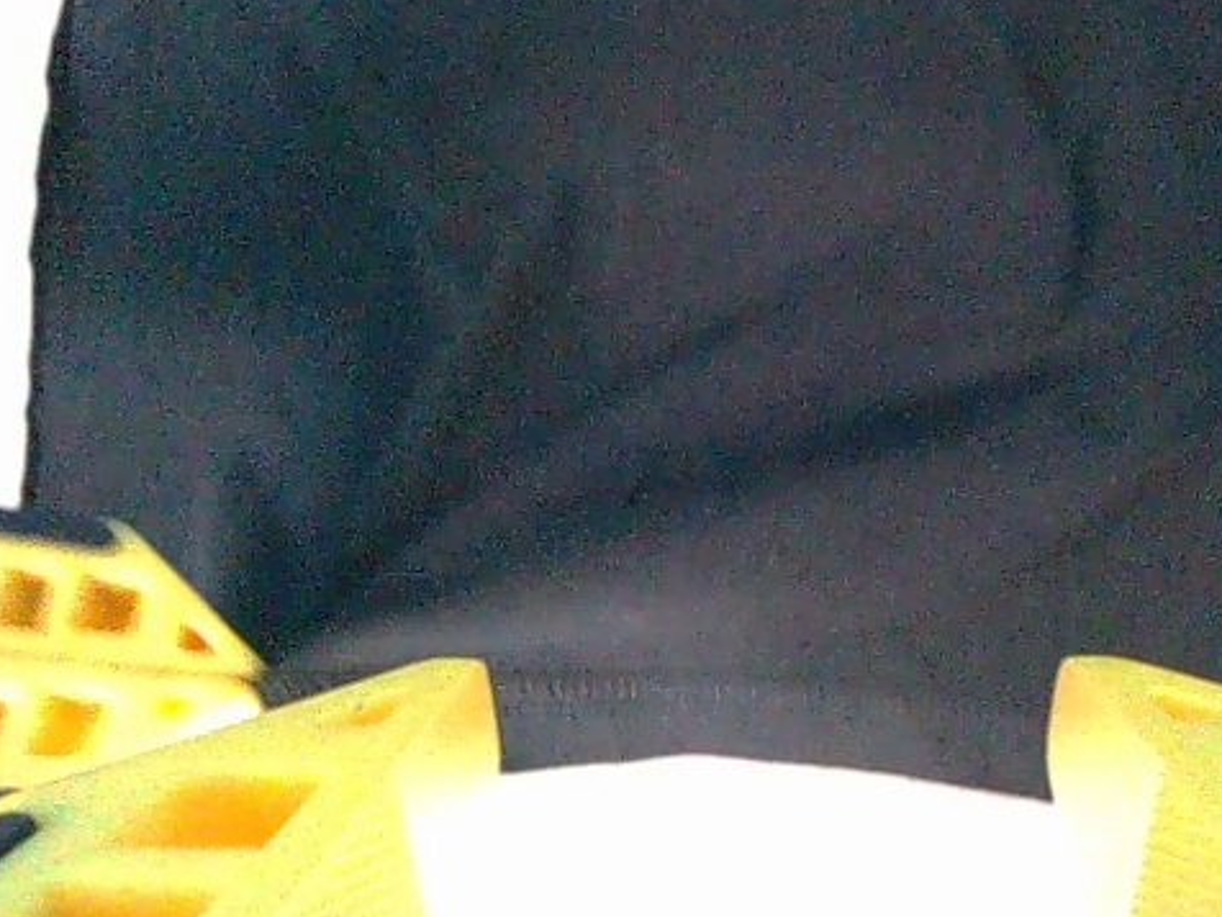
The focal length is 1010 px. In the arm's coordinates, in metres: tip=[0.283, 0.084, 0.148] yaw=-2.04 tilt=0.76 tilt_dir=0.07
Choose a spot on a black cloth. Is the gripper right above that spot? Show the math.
Black cloth: at (874, 201)
Going straight down, the gripper lands at: (1050, 591)
Offset right in the image ≈ -0.036 m
Offset up in the image ≈ 0.091 m
Image right, in the arm's axes = (cos(yaw), sin(yaw)) = (cos(-2.04), sin(-2.04)) = (-0.452, -0.892)
Image up, in the arm's axes = (-sin(yaw), cos(yaw)) = (0.892, -0.452)
Move = offset right * image right + offset up * image up = -0.036 * (-0.452, -0.892) + 0.091 * (0.892, -0.452) = (0.097, -0.009) m
Goal = tip + move = (0.283, 0.084) + (0.097, -0.009) = (0.380, 0.075) m
Distance to move = sqrt(0.097^2 + (-0.009)^2) = 0.097 m
Lined up (within 0.02 m)? 0.097 >= 0.02, so no
